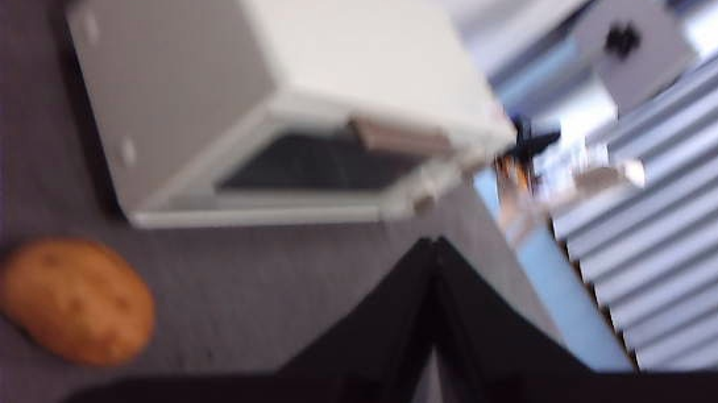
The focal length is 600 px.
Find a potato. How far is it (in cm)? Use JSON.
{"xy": [75, 300], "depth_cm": 35.4}
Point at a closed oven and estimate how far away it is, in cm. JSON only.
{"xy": [277, 103], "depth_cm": 37.2}
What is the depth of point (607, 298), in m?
3.328
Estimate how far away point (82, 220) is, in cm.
44.6
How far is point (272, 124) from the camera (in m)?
0.391
